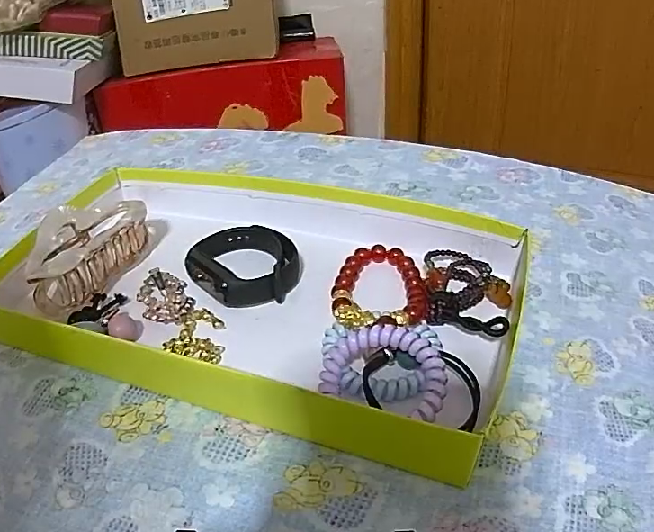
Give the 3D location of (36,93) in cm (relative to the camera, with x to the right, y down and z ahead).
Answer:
(-41.6, -28.3, 72.2)

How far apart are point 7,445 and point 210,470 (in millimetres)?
102

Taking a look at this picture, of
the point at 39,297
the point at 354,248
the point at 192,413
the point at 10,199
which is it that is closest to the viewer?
the point at 192,413

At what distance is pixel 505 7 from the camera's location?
0.891 metres

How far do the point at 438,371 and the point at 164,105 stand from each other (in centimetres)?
76.0

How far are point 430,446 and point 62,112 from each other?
30.89 inches

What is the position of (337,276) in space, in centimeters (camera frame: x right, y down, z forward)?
(0.6, 0.6, 29.1)

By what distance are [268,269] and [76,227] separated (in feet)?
0.385

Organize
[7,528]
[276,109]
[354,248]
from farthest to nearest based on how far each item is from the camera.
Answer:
[276,109]
[354,248]
[7,528]

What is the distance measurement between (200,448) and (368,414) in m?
0.073

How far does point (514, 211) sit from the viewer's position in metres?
0.371

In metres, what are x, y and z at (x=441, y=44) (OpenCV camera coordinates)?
(0.205, -0.409, 0.936)

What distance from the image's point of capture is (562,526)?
0.589 ft

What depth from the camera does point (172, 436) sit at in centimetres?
21.8

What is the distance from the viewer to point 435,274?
0.278 metres

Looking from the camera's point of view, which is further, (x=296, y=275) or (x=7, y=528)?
(x=296, y=275)

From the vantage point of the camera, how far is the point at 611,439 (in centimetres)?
21.2

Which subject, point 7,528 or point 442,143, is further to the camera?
point 442,143

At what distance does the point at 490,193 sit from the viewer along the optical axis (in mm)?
393

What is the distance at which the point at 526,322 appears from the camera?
27.5 cm

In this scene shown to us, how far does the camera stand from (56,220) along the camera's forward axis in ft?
0.974

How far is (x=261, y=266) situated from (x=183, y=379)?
104 millimetres

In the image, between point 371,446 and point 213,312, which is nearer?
point 371,446
